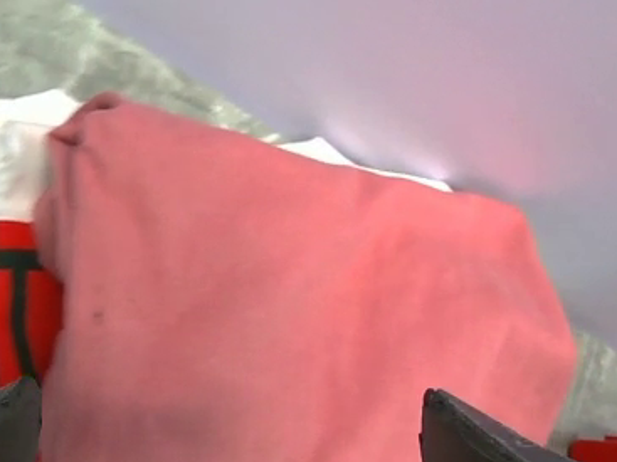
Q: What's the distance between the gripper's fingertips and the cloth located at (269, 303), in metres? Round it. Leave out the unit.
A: 0.12
